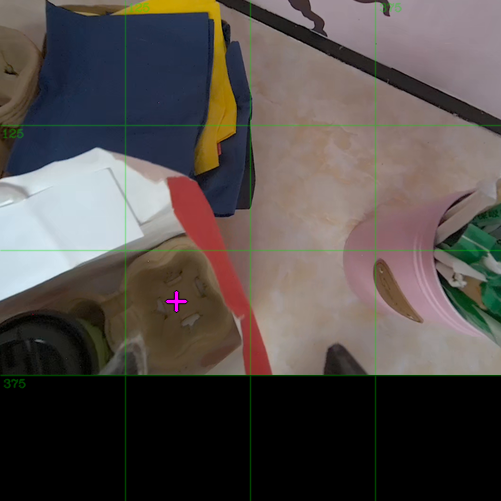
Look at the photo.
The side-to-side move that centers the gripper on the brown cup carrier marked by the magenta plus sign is 5.4 cm to the left.
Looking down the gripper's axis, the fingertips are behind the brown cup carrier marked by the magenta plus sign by 19.4 cm.
